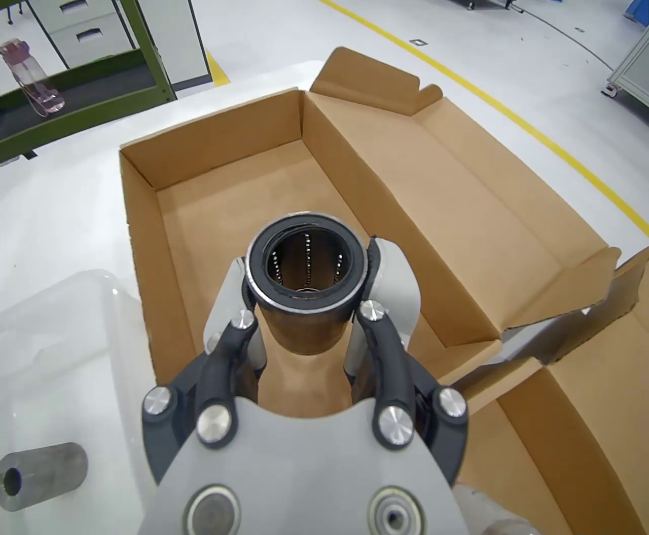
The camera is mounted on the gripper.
What's the distance to pixel (547, 133) from the camera position? In millimeters, please. Format: JSON
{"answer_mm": 1342}
Depth of pixel (415, 171) from the viewer? In millimeters, please. Format: JSON
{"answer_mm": 243}
How far is pixel (82, 487) from where the picture was taken? In millimeters, please. Format: JSON
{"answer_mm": 174}
Camera-to-pixel (282, 127) range? In millimeters, please. Format: JSON
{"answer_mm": 305}
Let me know the depth of pixel (464, 338). In millimeters, please. Format: JSON
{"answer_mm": 182}
